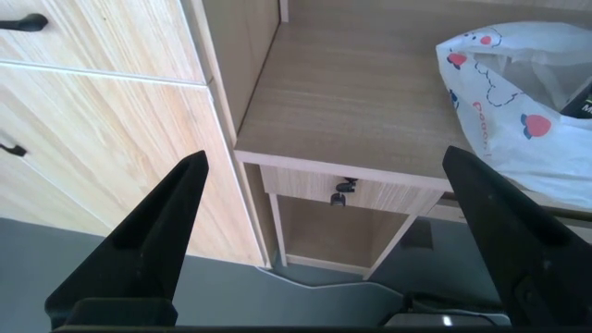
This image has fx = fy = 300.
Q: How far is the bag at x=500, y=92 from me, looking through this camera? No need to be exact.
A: 15 inches.
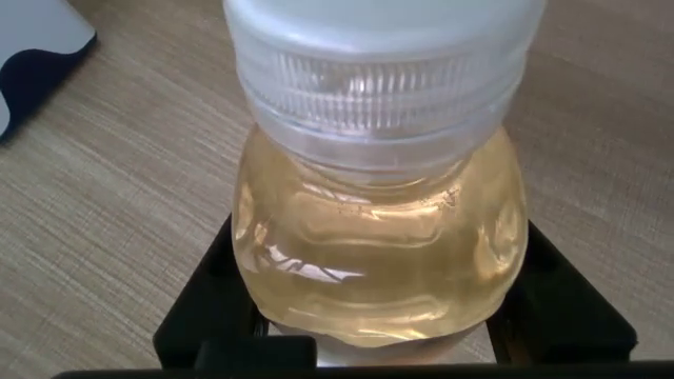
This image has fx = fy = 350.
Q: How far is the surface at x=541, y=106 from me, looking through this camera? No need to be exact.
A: 10 inches.
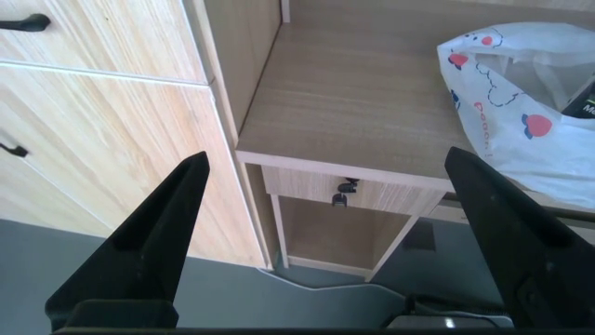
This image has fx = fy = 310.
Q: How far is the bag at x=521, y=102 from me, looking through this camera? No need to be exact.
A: 14 inches.
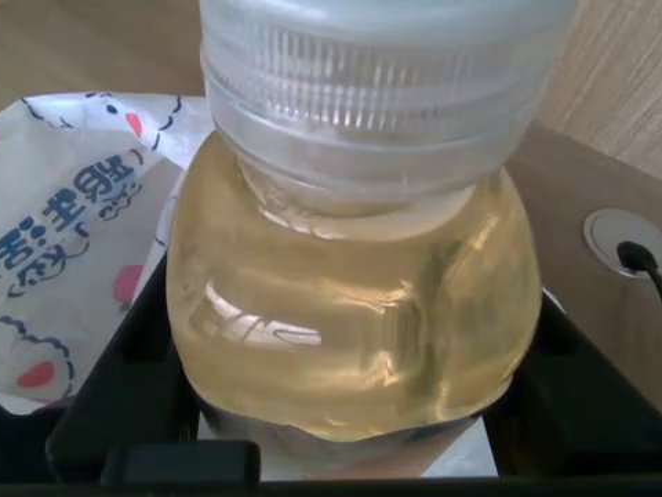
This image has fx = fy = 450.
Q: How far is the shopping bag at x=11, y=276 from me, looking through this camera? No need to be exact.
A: 9 inches.
